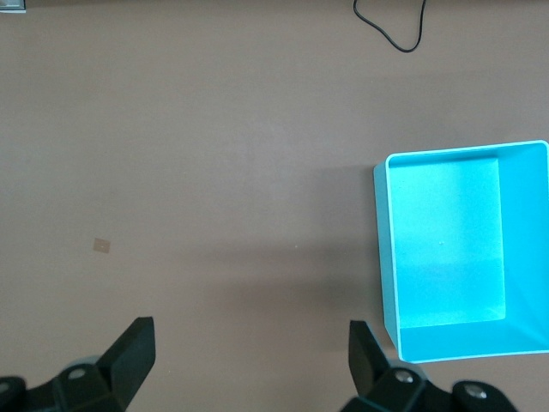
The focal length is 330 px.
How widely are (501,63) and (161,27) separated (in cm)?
60.0

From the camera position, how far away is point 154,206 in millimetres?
597

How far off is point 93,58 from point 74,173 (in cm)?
20.8

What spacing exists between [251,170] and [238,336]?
0.998 ft

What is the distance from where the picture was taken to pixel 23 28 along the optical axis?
584 millimetres

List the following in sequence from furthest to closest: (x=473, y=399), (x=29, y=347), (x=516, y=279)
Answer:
(x=29, y=347)
(x=516, y=279)
(x=473, y=399)

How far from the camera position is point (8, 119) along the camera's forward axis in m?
0.592

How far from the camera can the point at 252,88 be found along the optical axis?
0.584m

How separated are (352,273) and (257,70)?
0.397m

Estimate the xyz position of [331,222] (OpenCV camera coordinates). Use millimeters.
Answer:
(98, 27, 594)

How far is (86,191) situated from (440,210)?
638mm

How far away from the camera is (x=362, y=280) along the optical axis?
59.8cm

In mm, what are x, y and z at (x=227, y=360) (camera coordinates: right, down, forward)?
(-90, 281, 608)

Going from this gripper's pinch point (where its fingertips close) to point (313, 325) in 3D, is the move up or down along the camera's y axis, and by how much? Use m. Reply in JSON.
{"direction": "down", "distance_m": 0.156}

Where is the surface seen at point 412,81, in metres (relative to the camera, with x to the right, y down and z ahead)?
(0.238, -0.222, 0.580)

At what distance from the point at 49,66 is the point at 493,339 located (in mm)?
895

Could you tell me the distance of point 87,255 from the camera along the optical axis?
1.977 ft

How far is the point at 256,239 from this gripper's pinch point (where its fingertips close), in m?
0.434

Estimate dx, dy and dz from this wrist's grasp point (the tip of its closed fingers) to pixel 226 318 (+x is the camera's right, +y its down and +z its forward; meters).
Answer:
(-0.080, 0.144, 0.441)

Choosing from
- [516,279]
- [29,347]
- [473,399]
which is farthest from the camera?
[29,347]

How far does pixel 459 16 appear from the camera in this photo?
0.573 meters

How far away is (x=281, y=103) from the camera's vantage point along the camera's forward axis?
58.5 centimetres

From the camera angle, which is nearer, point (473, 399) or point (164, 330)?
point (473, 399)

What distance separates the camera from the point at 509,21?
22.54 inches

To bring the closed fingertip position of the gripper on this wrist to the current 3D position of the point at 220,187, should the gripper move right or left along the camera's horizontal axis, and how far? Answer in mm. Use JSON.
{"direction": "left", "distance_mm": 90}

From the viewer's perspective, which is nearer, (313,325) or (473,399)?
(473,399)
